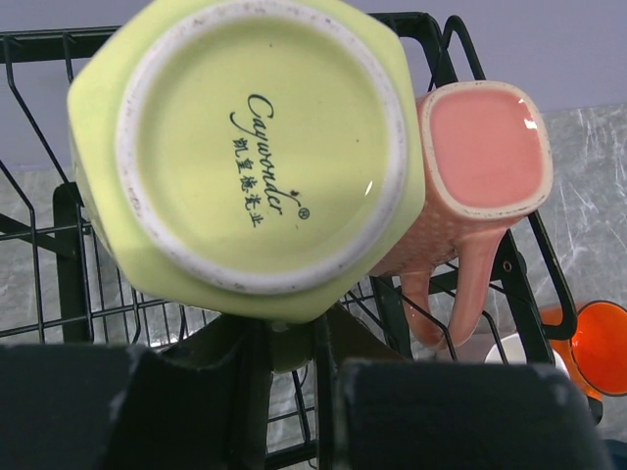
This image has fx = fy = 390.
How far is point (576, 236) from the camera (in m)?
0.49
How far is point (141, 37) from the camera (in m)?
0.08
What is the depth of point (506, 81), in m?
0.43
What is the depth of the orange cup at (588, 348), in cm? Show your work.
Physical size ≈ 8.7 cm
Edges: (588, 303), (588, 395)
Apparent size = 395 − 303 = 92 px
Depth = focal length × physical size / apparent size = 390 × 8.7 / 92 = 36.9 cm
